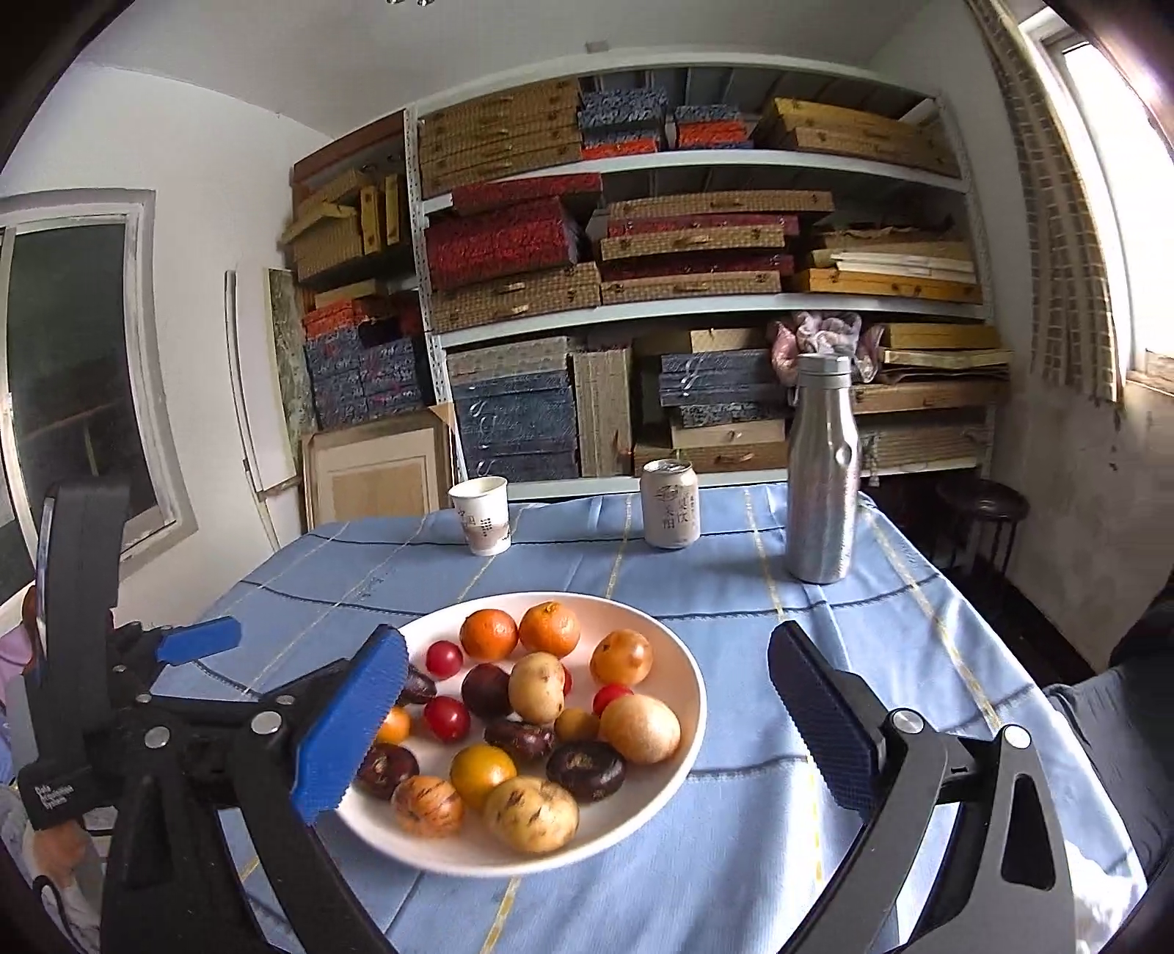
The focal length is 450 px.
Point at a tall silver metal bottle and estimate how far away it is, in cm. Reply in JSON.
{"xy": [822, 470], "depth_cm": 36.0}
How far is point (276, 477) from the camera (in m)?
1.362
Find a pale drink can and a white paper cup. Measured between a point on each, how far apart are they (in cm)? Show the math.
Pale drink can: at (670, 503), depth ≈ 47.6 cm
White paper cup: at (481, 514), depth ≈ 52.5 cm
Gap across the image ≈ 21.3 cm
Depth gap = 52.5 − 47.6 = 4.9 cm
Straight-line distance = √(gap across the image² + depth gap²) = √(21.3² + 4.9²) = 21.9 cm
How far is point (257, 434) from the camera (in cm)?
126.7
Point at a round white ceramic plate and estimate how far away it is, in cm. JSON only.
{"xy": [661, 778], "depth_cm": 20.0}
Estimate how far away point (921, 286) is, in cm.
97.7
